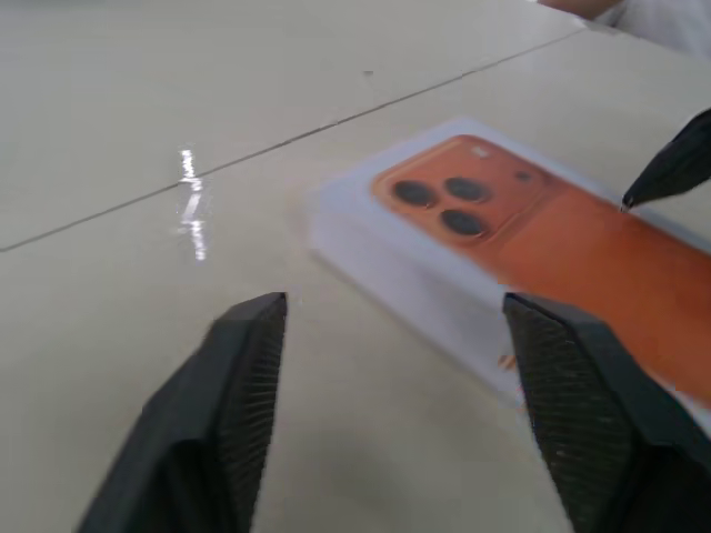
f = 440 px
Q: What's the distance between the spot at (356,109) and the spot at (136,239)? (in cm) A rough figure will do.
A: Roughly 16 cm.
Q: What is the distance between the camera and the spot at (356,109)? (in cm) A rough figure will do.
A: Estimated at 26 cm.
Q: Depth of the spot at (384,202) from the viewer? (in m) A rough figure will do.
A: The depth is 0.20 m.
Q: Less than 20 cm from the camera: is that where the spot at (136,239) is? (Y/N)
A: Y
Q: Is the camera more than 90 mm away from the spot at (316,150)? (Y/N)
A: Y
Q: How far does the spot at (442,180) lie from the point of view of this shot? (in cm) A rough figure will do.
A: Maybe 18 cm.
